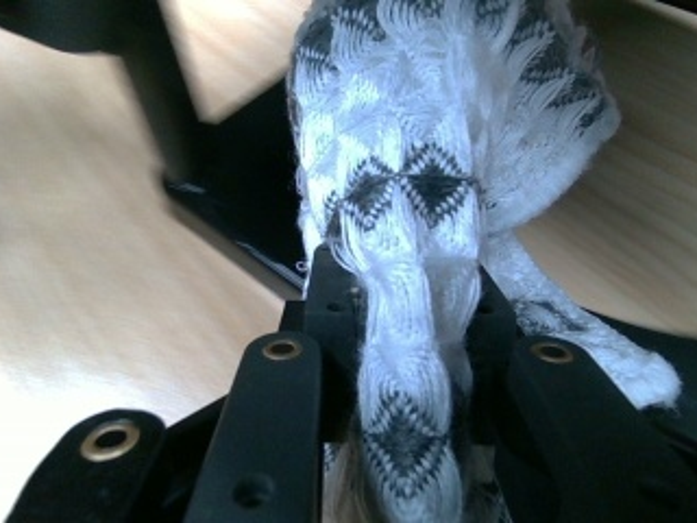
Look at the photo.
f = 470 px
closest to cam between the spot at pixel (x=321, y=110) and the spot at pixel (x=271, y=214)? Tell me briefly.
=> the spot at pixel (x=321, y=110)
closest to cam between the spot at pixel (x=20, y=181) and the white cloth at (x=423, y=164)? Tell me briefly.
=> the white cloth at (x=423, y=164)
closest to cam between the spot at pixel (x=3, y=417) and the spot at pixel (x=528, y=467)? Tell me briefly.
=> the spot at pixel (x=528, y=467)
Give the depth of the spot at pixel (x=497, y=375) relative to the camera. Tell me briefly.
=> The depth is 3.1 in.
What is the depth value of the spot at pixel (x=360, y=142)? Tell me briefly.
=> Somewhere near 3.2 in.
